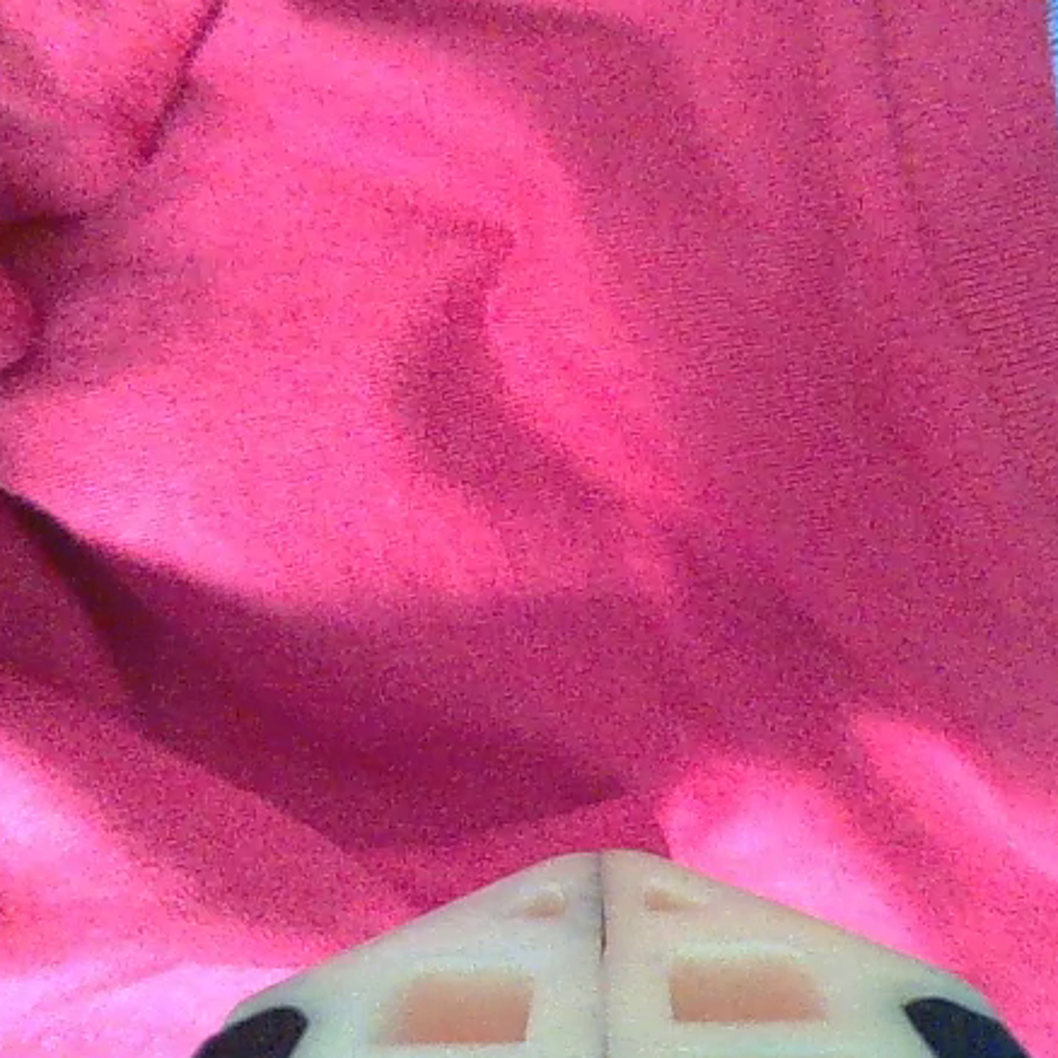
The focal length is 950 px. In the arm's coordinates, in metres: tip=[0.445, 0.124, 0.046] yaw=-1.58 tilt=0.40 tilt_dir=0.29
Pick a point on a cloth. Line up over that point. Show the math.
Cloth: pixel (414, 443)
Going straight down, the gripper lands at: (620, 819)
Offset right in the image ≈ -0.022 m
Offset up in the image ≈ 0.046 m
Image right, in the arm's axes = (cos(yaw), sin(yaw)) = (cos(-1.58), sin(-1.58)) = (-0.009, -1.000)
Image up, in the arm's axes = (-sin(yaw), cos(yaw)) = (1.000, -0.009)
Move = offset right * image right + offset up * image up = -0.022 * (-0.009, -1.000) + 0.046 * (1.000, -0.009) = (0.046, 0.022) m
New position = tip + move = (0.445, 0.124) + (0.046, 0.022) = (0.491, 0.146) m
Distance to move = sqrt(0.046^2 + 0.022^2) = 0.051 m
Lined up to begin with (within 0.02 m)? 0.051 >= 0.02, so no
